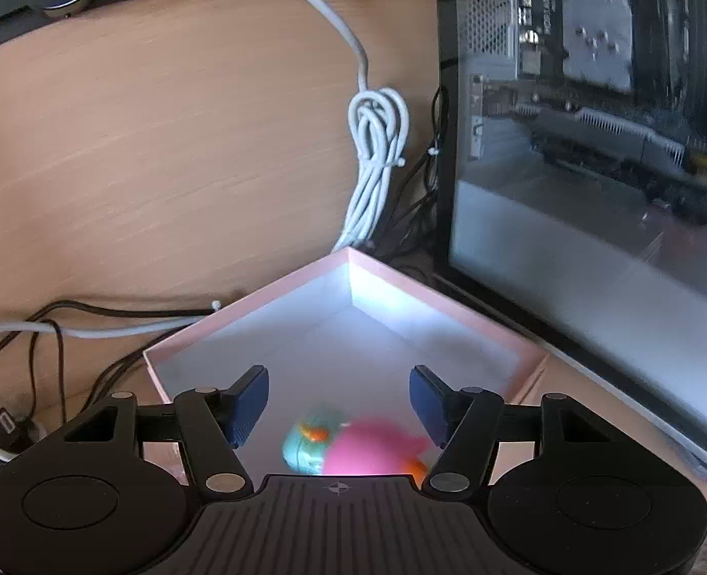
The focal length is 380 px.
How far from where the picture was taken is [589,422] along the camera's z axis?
0.073 meters

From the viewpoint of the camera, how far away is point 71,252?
212 mm

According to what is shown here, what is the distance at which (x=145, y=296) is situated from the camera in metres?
0.265

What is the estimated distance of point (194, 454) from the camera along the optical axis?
6.6 cm

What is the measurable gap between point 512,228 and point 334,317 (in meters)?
0.174

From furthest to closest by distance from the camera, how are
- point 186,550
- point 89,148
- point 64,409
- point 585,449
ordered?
point 64,409
point 89,148
point 585,449
point 186,550

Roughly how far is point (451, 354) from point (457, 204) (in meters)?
0.138

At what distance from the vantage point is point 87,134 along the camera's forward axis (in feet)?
0.614

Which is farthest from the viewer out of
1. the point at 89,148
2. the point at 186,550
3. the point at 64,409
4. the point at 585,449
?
the point at 64,409

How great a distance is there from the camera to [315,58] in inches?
10.27

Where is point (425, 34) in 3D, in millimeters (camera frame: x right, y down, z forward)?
(73, -245, 304)

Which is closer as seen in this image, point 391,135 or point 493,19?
point 493,19

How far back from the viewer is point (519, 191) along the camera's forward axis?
276 millimetres

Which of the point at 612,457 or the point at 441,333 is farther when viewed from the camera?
the point at 441,333

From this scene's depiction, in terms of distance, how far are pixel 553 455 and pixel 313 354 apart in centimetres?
25.0

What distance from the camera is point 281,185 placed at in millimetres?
299

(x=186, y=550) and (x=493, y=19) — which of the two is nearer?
(x=186, y=550)

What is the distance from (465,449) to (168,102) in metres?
0.260

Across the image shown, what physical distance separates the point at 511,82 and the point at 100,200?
309 mm

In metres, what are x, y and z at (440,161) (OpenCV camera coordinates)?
(0.081, -0.116, 0.331)

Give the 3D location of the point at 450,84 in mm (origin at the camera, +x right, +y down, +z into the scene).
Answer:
(84, -171, 281)

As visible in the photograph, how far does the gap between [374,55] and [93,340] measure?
0.335 meters

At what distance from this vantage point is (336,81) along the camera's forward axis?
281 mm
